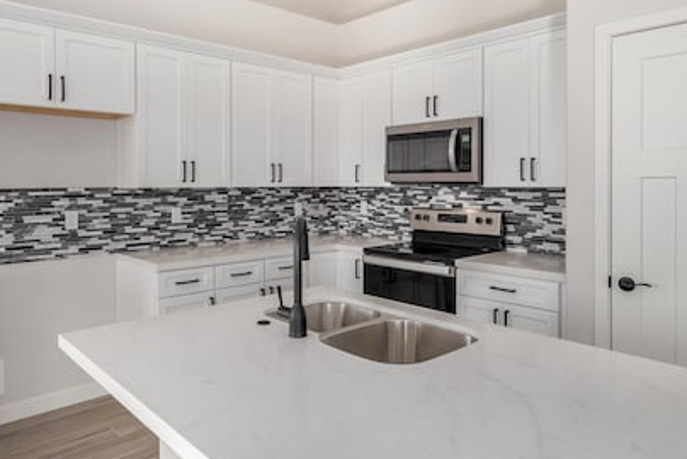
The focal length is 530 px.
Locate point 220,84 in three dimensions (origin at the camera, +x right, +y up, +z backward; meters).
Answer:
(-0.90, 1.06, -3.70)

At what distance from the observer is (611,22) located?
8.36 feet

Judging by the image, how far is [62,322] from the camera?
3.39 m

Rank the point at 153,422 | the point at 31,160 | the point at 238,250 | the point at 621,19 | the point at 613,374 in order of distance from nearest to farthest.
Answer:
1. the point at 153,422
2. the point at 613,374
3. the point at 621,19
4. the point at 31,160
5. the point at 238,250

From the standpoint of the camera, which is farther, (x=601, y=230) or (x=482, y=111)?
(x=482, y=111)

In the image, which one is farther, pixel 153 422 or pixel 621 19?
pixel 621 19

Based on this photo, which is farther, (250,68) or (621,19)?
(250,68)

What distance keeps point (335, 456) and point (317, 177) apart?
3499 millimetres

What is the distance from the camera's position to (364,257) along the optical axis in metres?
3.89

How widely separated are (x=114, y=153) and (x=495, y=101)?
2607 millimetres

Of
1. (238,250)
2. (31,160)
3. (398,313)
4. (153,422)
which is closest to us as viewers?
(153,422)

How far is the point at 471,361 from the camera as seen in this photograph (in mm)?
1532

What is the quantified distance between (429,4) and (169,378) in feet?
12.4

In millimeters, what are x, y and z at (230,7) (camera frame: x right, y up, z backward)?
(-927, 1817, -4112)

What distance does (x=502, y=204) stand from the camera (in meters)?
3.86

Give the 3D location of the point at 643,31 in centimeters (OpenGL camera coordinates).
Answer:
(138, 92, -246)

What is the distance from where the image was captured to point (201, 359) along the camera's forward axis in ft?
4.95

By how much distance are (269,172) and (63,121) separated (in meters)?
1.50

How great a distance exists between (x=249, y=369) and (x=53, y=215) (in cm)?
250

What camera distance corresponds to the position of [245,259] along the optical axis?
3632mm

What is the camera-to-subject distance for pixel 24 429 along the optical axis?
3115mm

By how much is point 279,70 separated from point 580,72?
7.38 feet

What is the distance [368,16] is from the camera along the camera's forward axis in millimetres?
4709
